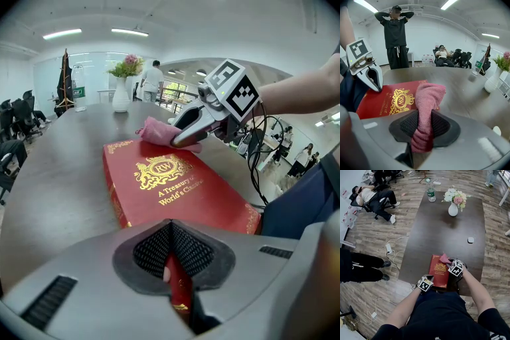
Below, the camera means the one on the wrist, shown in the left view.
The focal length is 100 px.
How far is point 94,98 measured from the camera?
274.7 centimetres

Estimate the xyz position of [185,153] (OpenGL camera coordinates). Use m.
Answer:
(0.034, 0.035, -0.214)

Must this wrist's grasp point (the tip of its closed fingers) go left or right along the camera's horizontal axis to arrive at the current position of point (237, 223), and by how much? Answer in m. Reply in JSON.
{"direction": "right", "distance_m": 0.082}

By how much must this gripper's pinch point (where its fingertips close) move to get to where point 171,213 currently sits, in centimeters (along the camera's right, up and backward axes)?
(-0.9, 0.0, -0.5)

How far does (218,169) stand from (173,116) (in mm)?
521

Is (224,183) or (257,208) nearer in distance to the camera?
(224,183)

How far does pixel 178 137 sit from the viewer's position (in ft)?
0.651

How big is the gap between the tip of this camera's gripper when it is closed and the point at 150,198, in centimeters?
4.2

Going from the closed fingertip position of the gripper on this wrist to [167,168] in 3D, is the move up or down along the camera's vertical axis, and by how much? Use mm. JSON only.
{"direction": "up", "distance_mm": 56}

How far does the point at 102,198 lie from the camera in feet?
0.498

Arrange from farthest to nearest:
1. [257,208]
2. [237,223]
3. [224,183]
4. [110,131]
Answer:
[110,131] → [257,208] → [224,183] → [237,223]

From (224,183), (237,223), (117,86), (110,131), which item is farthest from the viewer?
(117,86)

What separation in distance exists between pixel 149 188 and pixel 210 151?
0.969 feet

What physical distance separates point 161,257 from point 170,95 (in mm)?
5622

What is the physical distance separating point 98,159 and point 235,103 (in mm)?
299

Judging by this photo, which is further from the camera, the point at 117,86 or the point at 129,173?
the point at 117,86

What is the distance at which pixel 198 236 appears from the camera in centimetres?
7.2

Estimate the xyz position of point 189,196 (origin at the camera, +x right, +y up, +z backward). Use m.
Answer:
(0.028, -0.038, -0.137)

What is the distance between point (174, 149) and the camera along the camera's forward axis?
0.716 feet

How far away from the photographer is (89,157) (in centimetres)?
21.5

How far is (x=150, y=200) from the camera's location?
12.3 centimetres

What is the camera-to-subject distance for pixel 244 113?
0.130 m

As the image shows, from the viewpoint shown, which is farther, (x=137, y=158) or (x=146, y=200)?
(x=137, y=158)

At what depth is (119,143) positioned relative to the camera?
7.52 inches

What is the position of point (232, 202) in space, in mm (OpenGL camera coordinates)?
(97, -52, -137)

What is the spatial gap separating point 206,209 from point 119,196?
11.4 centimetres

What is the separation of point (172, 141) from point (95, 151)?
8.10 inches
